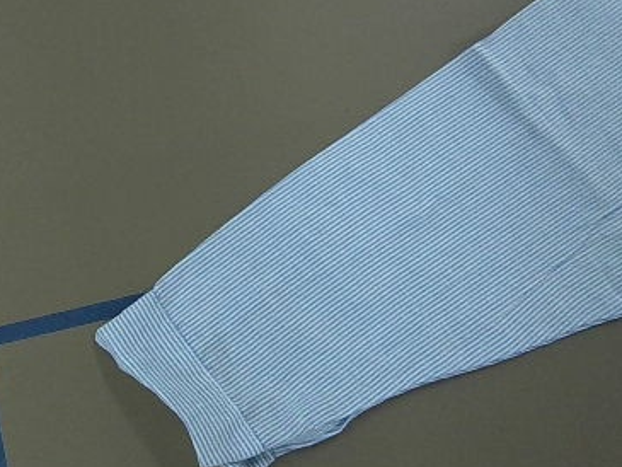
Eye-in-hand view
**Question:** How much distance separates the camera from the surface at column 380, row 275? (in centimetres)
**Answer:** 45.7 cm

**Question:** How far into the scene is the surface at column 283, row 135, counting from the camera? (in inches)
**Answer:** 18.2 in

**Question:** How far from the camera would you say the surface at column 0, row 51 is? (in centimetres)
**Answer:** 45.0 cm

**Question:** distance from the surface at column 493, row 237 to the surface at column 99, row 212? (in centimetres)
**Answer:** 22.6 cm

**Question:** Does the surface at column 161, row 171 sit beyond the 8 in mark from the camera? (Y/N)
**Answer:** Y

